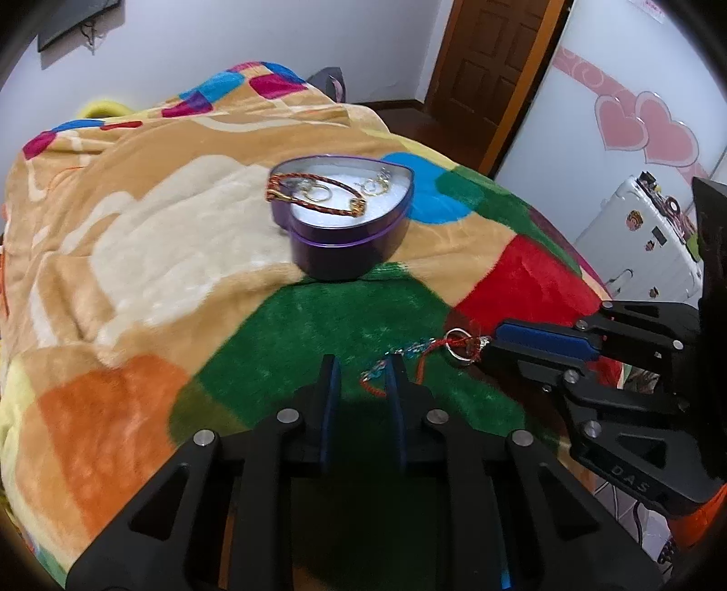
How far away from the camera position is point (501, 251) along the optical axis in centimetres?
17.9

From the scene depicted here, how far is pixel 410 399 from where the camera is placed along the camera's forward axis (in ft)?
0.291

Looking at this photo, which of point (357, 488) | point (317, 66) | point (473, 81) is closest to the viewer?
point (357, 488)

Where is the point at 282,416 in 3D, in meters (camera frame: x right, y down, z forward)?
(-0.024, 0.037, 0.076)

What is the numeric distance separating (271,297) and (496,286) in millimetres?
136

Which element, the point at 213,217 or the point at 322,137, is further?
the point at 322,137

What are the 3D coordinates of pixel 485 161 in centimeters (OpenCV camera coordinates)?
(52.3, -56.7, 102.9)

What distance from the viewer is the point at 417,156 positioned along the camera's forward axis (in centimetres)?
26.4

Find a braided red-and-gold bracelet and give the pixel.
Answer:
(314, 195)

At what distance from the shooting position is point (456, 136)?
1.649m

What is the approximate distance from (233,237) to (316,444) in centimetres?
14.9

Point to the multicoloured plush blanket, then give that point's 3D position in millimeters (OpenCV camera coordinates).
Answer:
(150, 254), at (-151, -27, 154)

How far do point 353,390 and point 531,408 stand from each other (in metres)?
0.098

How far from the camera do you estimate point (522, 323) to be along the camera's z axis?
12.9cm

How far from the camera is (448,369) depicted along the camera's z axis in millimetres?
134

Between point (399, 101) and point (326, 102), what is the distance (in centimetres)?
162.7

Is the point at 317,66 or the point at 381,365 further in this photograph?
the point at 317,66

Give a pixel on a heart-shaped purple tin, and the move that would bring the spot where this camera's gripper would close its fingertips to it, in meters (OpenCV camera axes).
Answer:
[350, 237], offset (-0.007, -0.063, 0.006)

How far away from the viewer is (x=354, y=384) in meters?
0.124

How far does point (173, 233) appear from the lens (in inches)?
6.58
